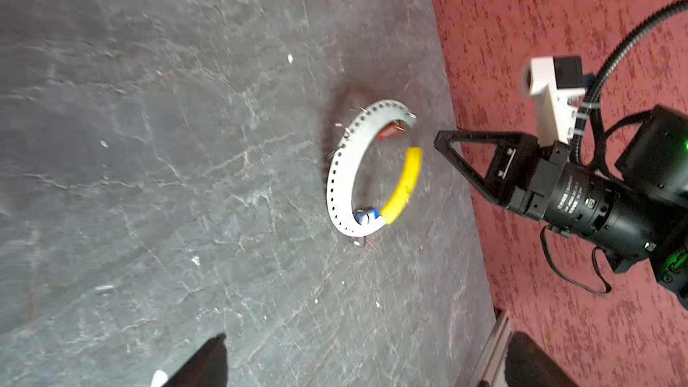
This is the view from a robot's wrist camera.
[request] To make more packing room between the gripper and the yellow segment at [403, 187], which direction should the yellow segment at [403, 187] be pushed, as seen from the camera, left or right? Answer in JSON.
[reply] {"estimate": "right"}
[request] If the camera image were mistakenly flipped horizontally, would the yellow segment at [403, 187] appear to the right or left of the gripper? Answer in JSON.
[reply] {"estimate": "left"}
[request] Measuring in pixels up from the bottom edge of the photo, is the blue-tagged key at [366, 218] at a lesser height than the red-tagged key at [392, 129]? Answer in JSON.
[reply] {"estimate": "yes"}
